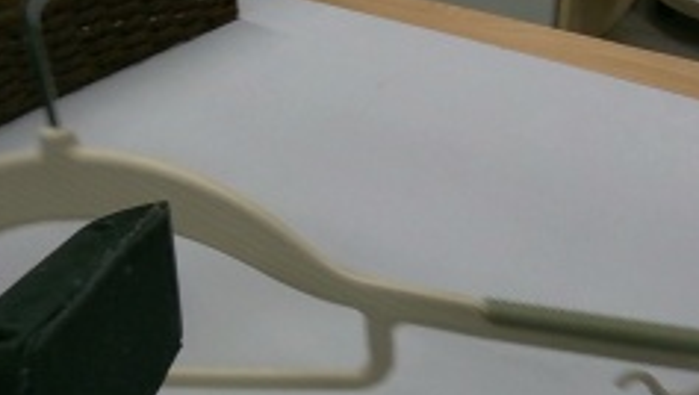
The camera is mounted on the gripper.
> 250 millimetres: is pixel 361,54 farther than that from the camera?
Yep
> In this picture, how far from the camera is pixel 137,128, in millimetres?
441
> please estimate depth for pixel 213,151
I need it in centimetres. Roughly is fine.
41
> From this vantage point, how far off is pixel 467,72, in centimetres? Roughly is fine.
46
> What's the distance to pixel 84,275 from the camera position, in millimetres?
74
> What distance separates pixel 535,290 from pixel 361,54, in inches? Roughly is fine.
11
